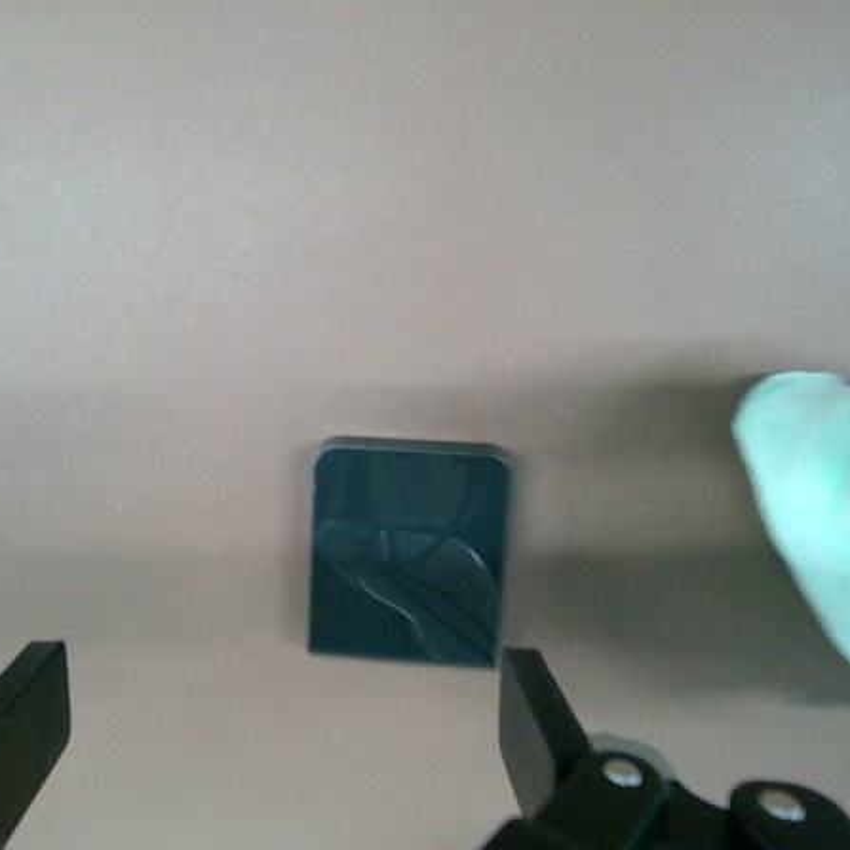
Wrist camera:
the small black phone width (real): 7.2 cm.
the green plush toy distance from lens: 18.7 cm.
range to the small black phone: 27.5 cm.
